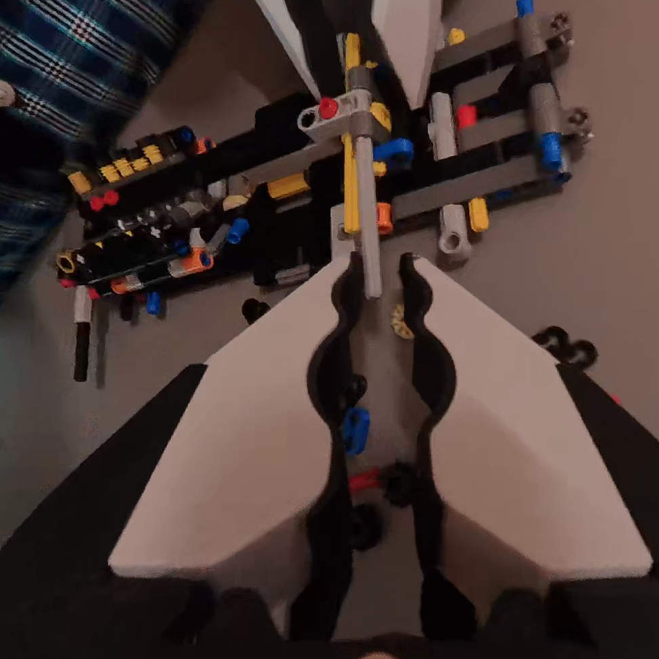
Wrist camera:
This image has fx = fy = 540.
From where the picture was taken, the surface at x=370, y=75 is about 16.0 centimetres away.
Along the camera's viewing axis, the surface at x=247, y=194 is 20.1 centimetres out.
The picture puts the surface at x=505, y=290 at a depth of 16.0 centimetres.
